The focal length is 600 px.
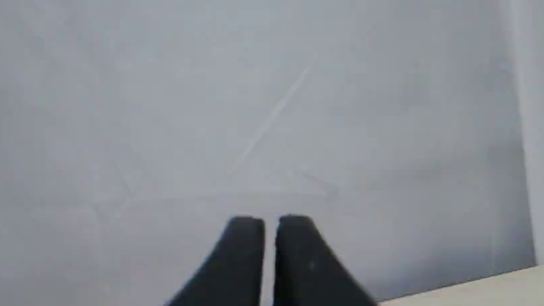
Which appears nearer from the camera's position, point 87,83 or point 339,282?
point 339,282

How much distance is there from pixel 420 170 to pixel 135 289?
1.227 ft

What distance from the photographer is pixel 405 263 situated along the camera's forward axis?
2.461 feet

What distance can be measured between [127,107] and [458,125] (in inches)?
15.48

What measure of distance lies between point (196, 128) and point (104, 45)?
0.466 feet

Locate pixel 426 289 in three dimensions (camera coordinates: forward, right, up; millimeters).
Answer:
(757, 191, -169)

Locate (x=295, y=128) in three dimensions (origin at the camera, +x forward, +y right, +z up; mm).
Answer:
(711, 28, 29)

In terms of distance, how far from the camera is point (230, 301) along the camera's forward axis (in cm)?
8.3

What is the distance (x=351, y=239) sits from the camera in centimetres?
74.1

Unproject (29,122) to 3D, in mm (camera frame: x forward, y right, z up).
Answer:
(691, -281, 35)

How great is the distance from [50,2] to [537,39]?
0.56 metres

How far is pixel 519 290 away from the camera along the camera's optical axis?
65.7 centimetres

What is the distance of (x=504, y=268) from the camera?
0.75 metres

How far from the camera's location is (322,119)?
71.2 centimetres

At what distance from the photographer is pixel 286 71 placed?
2.293 feet

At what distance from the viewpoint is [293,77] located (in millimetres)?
701

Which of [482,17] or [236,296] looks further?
[482,17]

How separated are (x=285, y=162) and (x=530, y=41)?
0.32 m

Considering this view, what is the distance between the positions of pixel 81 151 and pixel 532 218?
1.798 ft

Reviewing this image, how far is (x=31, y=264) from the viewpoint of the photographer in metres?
0.72
